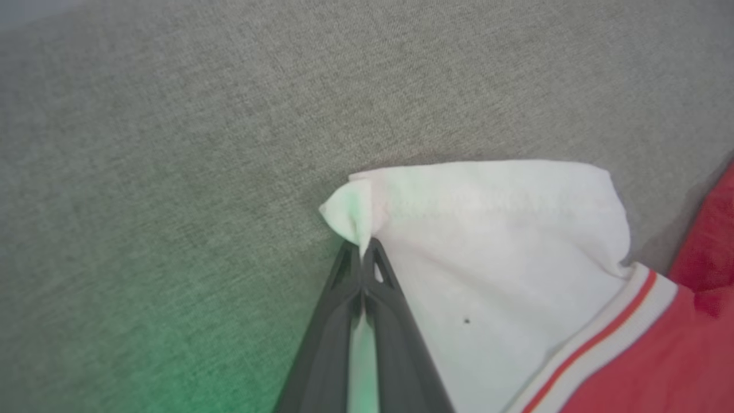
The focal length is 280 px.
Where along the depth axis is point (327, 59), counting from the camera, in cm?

11.4 centimetres

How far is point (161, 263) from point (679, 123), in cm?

27.4 centimetres

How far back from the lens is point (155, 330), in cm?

8.9 centimetres

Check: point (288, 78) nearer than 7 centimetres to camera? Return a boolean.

false

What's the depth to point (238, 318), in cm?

9.6 centimetres

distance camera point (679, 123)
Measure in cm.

16.1 centimetres

